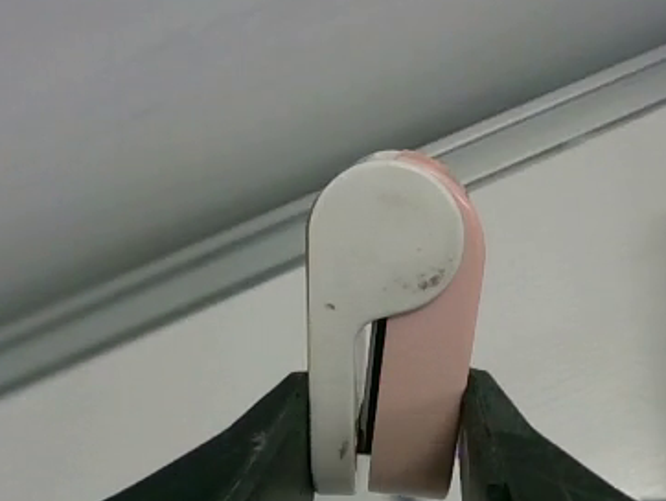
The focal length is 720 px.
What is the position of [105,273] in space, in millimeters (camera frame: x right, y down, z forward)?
(-152, 16, 504)

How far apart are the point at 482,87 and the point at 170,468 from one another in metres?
0.44

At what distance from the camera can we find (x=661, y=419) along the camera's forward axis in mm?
376

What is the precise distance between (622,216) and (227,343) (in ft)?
0.84

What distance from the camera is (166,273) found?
48.9 centimetres

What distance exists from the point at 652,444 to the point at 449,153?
23.1cm

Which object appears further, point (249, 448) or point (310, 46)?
point (310, 46)

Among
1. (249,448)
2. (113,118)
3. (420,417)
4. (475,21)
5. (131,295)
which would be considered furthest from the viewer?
(131,295)

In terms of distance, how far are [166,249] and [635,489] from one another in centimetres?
33.5

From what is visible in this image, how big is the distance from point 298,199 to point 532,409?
0.21m

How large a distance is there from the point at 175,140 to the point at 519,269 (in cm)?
21.7

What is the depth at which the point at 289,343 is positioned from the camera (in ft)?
1.43

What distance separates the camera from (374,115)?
1.570 feet

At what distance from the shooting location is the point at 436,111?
49.5 centimetres

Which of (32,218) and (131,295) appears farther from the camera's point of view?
(131,295)

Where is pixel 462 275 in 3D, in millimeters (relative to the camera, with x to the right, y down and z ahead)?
(22, 4, 119)

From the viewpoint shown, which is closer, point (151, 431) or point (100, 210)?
point (151, 431)

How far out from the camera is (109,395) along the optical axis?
44.1 centimetres

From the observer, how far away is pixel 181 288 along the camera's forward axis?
0.48m

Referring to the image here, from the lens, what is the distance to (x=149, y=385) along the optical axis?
1.440ft

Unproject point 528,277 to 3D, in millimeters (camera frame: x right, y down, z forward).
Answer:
(118, 16, 426)

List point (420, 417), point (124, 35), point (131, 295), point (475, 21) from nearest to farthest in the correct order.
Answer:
1. point (420, 417)
2. point (124, 35)
3. point (475, 21)
4. point (131, 295)

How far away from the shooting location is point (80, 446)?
1.413 feet
